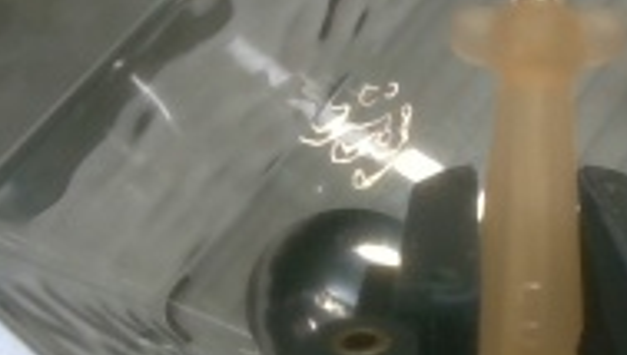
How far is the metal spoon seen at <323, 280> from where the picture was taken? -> Roughly 7.3 in
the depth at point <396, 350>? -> Roughly 2.7 in
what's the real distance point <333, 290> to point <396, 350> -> Roughly 4.6 in
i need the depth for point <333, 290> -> Roughly 7.3 in
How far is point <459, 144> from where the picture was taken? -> Roughly 7.8 in
